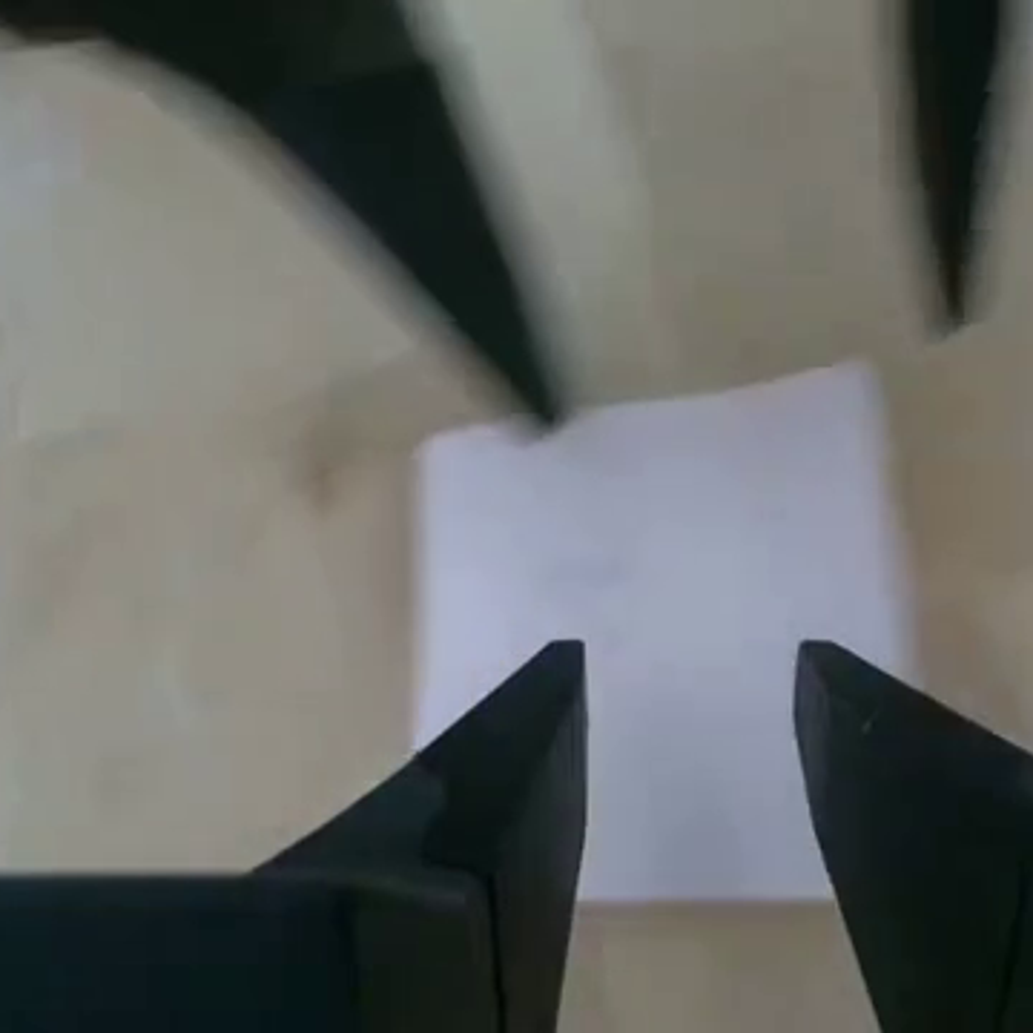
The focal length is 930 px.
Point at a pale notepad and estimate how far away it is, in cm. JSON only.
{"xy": [670, 532], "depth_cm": 14.8}
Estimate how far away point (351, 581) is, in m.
0.159
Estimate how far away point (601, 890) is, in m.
0.133
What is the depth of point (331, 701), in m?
0.152
